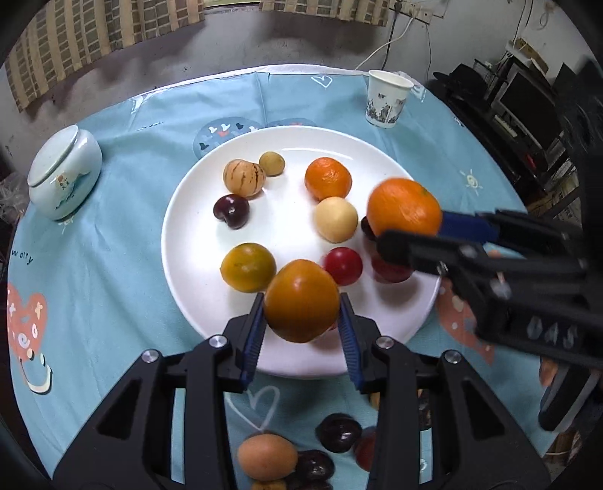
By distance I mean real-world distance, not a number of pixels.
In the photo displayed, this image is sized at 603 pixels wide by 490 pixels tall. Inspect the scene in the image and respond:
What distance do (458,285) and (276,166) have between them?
0.664ft

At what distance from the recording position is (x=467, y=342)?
0.178m

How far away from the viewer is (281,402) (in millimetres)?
147

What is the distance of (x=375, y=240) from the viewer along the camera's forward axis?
0.204m

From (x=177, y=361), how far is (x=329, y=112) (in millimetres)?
354

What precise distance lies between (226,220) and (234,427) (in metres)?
0.177

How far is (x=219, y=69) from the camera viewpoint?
26.97 inches

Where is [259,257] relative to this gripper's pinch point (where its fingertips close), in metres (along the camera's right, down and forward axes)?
(-0.030, -0.022, 0.031)

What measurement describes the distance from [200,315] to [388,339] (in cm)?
12.8

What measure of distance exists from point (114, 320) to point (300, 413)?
185mm

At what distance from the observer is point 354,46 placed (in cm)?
70.9

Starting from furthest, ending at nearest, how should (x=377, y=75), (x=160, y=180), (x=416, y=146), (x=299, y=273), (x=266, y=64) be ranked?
(x=266, y=64)
(x=416, y=146)
(x=377, y=75)
(x=160, y=180)
(x=299, y=273)

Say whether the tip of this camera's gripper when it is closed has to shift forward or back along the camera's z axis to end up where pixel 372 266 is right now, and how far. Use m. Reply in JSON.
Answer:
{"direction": "forward", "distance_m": 0.057}

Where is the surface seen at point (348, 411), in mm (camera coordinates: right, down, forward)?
(38, 140, 147)

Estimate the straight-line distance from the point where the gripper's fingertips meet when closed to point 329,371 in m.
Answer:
0.057

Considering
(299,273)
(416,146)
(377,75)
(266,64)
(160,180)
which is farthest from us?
(266,64)

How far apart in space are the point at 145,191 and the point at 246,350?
24.0cm

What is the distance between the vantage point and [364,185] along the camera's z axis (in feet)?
0.810

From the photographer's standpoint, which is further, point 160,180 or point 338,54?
point 338,54

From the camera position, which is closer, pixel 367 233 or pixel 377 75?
pixel 367 233

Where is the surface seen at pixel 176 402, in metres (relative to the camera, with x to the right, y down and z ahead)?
(-0.101, 0.132, 0.132)

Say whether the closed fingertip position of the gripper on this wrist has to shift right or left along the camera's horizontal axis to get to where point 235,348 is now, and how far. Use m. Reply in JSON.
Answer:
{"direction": "left", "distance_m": 0.023}

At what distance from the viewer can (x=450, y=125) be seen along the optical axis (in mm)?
344

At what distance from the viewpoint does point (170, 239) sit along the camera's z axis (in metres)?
0.170

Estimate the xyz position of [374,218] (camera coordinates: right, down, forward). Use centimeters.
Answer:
(4.1, -1.2, 12.6)

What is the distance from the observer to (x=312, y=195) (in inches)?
8.55
